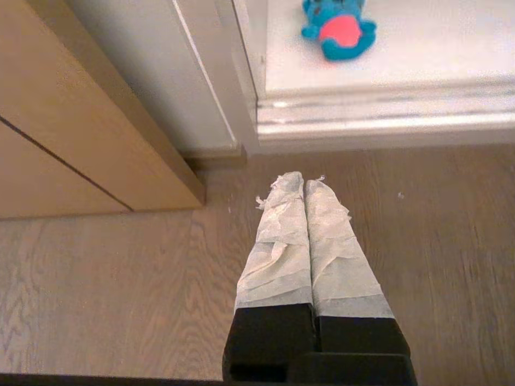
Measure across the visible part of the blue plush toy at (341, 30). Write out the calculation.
Physical size ≈ 14.5 cm
Edges: (302, 30), (375, 30)
Size in the image = 375 − 302 = 73 px
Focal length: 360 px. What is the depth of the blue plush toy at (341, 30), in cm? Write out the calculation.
Distance = focal length × physical size / size in the image = 360 × 14.5 / 73 = 71.5 cm
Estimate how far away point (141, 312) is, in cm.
68.1
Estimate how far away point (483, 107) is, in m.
0.669
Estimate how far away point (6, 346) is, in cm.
69.3
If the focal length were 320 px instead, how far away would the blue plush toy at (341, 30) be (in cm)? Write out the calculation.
Distance = focal length × physical size / size in the image = 320 × 14.5 / 73 = 63.6 cm
